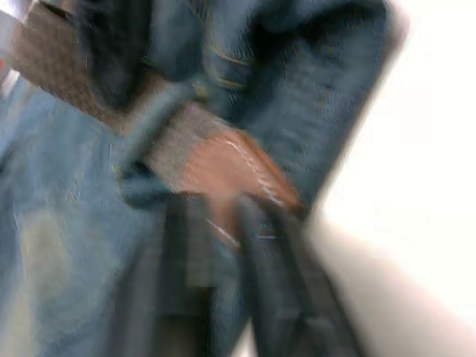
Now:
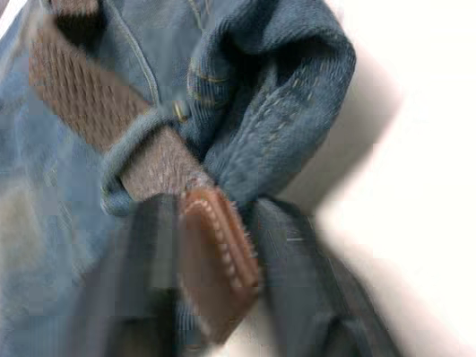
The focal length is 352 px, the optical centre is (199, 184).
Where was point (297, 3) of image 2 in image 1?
moved
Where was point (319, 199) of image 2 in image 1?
moved
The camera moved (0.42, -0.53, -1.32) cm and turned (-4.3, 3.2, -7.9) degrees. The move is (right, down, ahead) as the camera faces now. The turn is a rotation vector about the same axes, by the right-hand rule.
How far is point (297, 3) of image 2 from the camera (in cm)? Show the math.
Match in image 1: it moved, so can't triangulate
Estimated depth ≈ 7.5 cm
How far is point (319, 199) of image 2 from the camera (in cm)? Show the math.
Match in image 1: it moved, so can't triangulate
Estimated depth ≈ 9.9 cm
